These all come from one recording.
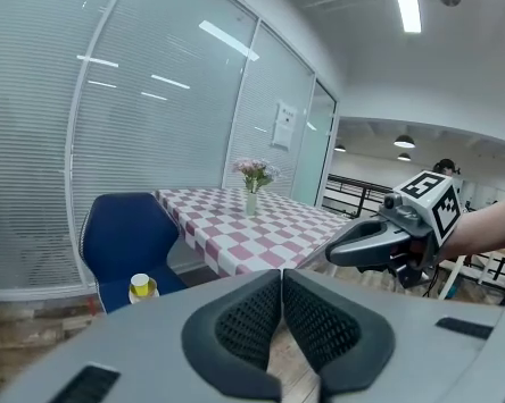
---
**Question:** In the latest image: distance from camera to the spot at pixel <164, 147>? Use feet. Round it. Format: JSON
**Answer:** {"answer_ft": 4}

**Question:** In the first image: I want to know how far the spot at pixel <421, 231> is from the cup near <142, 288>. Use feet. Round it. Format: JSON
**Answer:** {"answer_ft": 3}

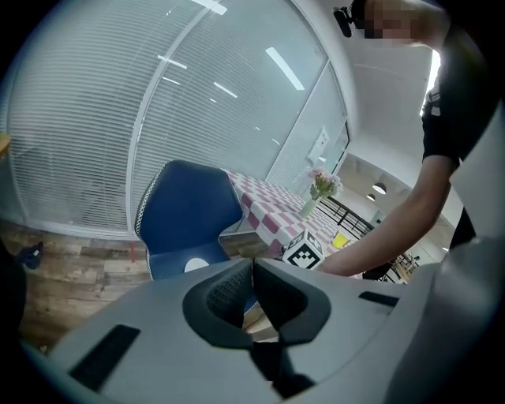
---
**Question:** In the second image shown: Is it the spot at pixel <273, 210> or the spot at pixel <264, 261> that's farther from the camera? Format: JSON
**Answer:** {"answer": "spot at pixel <273, 210>"}

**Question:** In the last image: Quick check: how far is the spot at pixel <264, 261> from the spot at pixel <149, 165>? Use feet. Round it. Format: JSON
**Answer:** {"answer_ft": 3}

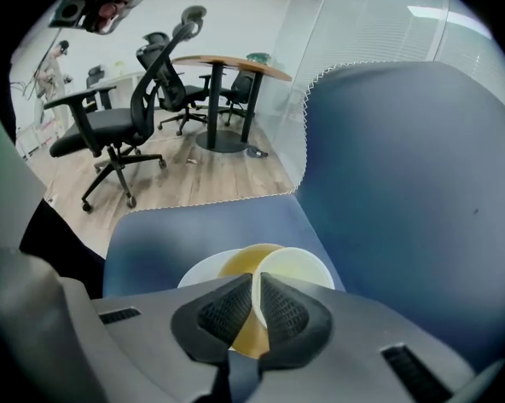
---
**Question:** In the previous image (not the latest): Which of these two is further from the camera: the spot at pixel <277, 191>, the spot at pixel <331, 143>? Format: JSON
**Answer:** {"answer": "spot at pixel <331, 143>"}

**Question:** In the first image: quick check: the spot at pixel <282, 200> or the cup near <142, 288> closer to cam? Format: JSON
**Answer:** {"answer": "cup near <142, 288>"}

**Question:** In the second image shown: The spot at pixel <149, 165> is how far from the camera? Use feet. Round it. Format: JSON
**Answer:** {"answer_ft": 2}

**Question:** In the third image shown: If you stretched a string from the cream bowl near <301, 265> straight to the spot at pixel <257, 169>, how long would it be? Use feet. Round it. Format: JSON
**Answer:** {"answer_ft": 4}

